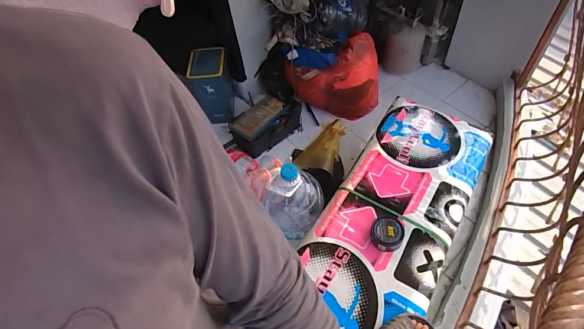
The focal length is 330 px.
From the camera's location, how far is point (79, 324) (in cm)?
18.1

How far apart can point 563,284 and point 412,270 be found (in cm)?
63.9

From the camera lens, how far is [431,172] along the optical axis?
1259 millimetres

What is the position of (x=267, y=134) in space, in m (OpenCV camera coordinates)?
(-0.123, -0.160, 1.778)

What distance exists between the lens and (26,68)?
6.60 inches

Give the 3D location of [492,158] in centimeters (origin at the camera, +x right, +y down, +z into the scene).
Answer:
(108.3, -3.0, 169.8)

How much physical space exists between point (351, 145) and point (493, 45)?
1014 millimetres

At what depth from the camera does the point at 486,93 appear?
2011mm

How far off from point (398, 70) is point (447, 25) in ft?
1.347

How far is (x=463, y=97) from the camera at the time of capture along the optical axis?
2.036 m

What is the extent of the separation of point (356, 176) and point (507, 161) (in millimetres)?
820

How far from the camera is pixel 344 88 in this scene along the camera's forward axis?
1.761 meters

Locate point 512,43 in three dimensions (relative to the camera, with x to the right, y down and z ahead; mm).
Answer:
(1235, -674, 1720)

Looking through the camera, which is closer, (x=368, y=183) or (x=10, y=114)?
(x=10, y=114)

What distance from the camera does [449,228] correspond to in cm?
113.0

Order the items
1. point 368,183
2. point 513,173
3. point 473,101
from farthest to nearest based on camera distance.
point 473,101
point 513,173
point 368,183

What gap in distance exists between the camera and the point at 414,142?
4.456 feet

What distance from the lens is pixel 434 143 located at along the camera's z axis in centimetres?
134.8

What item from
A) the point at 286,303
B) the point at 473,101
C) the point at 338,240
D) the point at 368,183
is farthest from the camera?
the point at 473,101

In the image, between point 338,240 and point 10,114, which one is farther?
point 338,240

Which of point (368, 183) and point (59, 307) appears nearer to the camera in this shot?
point (59, 307)

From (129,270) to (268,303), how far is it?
19.5 cm

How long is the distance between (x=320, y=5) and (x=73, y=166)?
68.66 inches
